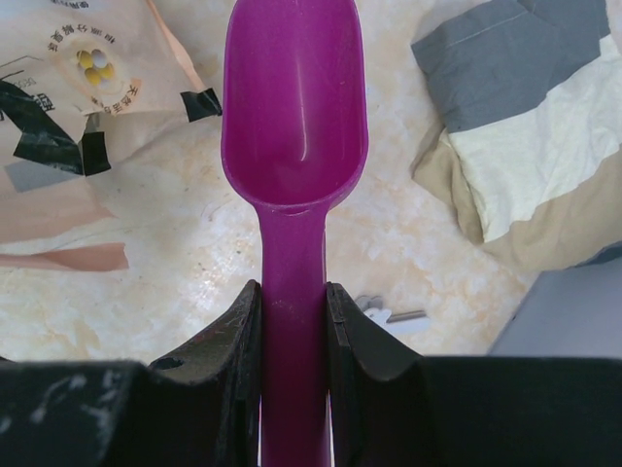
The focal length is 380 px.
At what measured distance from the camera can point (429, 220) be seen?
0.391 meters

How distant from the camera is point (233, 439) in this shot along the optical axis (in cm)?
6.8

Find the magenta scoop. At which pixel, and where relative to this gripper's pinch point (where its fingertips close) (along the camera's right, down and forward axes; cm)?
(294, 146), offset (-0.3, -6.0, 2.0)

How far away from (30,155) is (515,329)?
1.665 ft

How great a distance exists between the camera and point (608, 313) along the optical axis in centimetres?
43.3

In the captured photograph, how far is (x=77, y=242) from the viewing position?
292 mm

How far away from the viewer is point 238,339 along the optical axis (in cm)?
8.8

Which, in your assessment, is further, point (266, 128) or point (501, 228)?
point (501, 228)

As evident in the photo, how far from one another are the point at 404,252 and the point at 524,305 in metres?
0.192

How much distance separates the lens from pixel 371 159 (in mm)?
358

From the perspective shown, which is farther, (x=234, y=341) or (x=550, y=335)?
(x=550, y=335)

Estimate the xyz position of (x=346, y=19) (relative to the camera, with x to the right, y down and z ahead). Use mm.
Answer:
(15, -92, 161)

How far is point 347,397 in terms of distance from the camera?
0.080m

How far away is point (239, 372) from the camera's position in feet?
0.248

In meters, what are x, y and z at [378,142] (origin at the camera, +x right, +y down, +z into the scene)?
(0.063, -0.088, 0.357)

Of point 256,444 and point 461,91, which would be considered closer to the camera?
point 256,444

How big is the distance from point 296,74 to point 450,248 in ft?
0.970

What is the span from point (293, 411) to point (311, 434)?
1.0 cm
